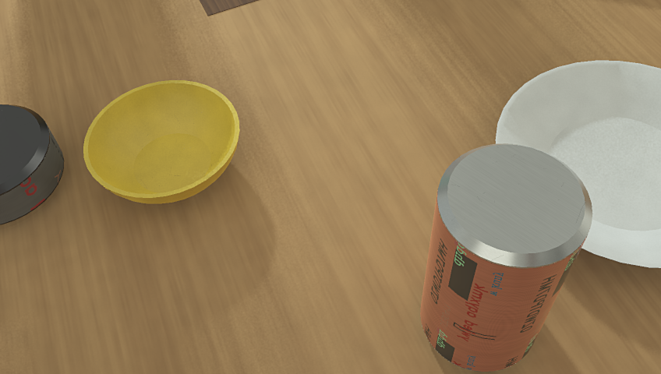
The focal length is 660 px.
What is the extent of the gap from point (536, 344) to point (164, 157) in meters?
0.272

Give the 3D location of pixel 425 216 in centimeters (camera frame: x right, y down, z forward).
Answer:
(6.1, 1.9, 42.6)

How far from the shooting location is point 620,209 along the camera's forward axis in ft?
1.370

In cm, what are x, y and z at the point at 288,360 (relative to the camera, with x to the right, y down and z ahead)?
(-2.4, 9.8, 37.1)

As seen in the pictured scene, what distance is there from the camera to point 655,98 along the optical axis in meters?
0.461

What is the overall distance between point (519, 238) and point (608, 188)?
0.619 feet

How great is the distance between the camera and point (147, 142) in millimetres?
468

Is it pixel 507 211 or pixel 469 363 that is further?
pixel 469 363

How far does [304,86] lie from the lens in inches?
19.73

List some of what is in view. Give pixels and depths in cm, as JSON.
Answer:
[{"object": "can", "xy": [500, 252], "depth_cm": 26.8}, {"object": "bowl", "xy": [162, 141], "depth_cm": 46.9}]

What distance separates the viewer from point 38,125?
17.35 inches

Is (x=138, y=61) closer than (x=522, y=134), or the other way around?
(x=522, y=134)

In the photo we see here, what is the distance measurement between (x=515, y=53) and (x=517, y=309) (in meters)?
0.275

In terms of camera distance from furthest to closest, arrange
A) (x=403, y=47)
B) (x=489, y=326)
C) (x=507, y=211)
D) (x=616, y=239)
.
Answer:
(x=403, y=47) > (x=616, y=239) > (x=489, y=326) > (x=507, y=211)

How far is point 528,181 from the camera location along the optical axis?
0.943 feet

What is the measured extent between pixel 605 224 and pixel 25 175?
367 mm

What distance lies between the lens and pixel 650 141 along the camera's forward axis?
0.449 meters

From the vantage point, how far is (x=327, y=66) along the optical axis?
51.3 cm
